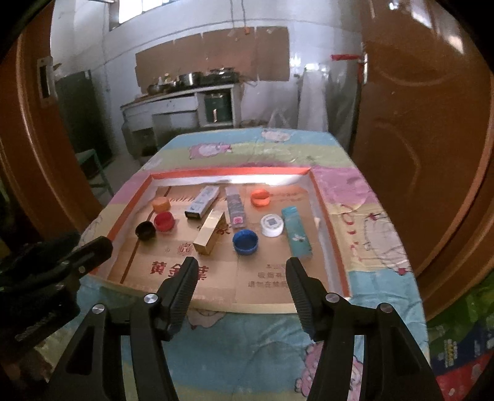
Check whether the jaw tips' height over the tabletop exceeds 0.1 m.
No

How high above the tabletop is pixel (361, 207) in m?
0.000

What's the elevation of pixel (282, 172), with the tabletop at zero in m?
0.026

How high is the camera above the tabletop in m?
0.190

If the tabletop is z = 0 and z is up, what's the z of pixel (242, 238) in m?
0.016

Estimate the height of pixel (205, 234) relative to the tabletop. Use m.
0.022

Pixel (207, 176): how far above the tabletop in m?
0.019

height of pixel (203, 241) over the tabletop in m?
0.021

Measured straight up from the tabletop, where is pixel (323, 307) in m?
0.109

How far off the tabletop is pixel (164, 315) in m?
0.113

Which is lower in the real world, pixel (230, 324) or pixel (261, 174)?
pixel (230, 324)

